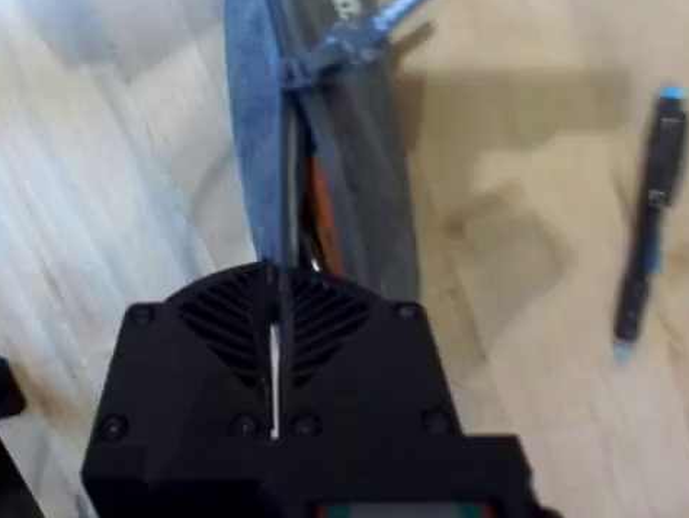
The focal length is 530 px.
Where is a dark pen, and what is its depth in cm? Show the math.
Position in the image: (651, 213)
Opposite edges: (627, 357), (677, 88)
Apparent size = √((677 - 627)² + (357 - 88)²) = 274 px
Actual size ≈ 14.6 cm
Distance = focal length × actual size / apparent size = 530 × 14.6 / 274 = 28.2 cm
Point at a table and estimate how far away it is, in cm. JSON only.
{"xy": [90, 213], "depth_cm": 34.0}
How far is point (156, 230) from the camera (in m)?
0.335
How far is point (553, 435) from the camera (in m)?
0.321
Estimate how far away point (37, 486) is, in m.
0.408
